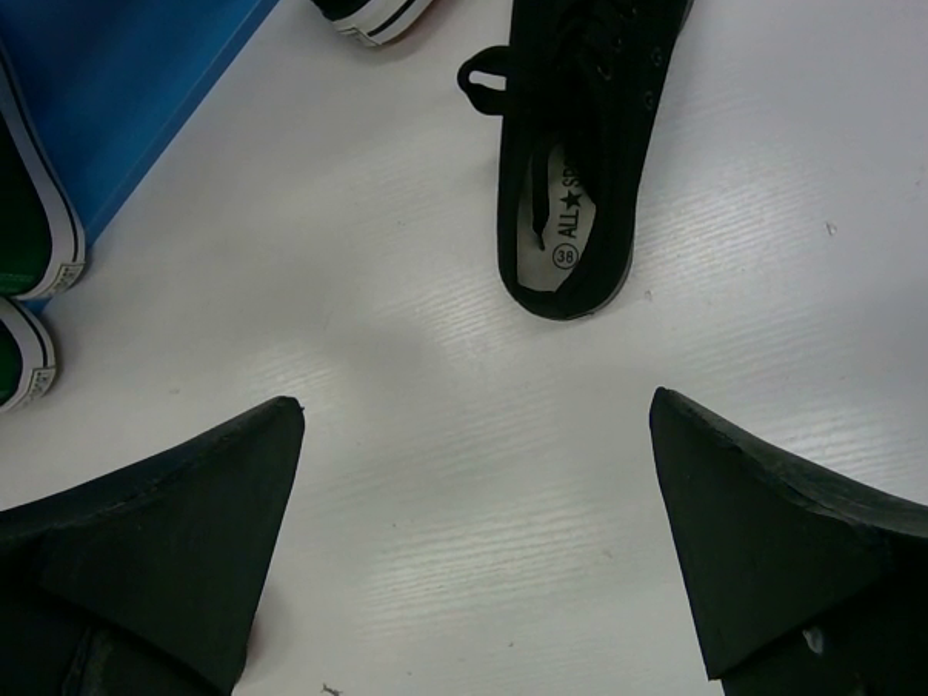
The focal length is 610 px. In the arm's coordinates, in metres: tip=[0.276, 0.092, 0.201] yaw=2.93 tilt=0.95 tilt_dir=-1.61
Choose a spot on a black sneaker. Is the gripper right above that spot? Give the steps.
Black sneaker: at (596, 19)
Spot straight below the gripper: (570, 385)
Gap right in the picture ≈ 0.025 m
Gap up in the picture ≈ 0.157 m
Picture right, in the arm's axes = (cos(yaw), sin(yaw)) = (cos(2.93), sin(2.93)) = (-0.978, 0.210)
Picture up, in the arm's axes = (-sin(yaw), cos(yaw)) = (-0.210, -0.978)
Move = gap right × picture right + gap up × picture up = 0.025 × (-0.978, 0.210) + 0.157 × (-0.210, -0.978) = (-0.057, -0.148) m
Goal = tip + move = (0.276, 0.092) + (-0.057, -0.148) = (0.219, -0.056) m
Length of the move = √((-0.057)² + (-0.148)²) = 0.159 m
Lined up (within 0.02 m)? 0.159 ≥ 0.02, so no
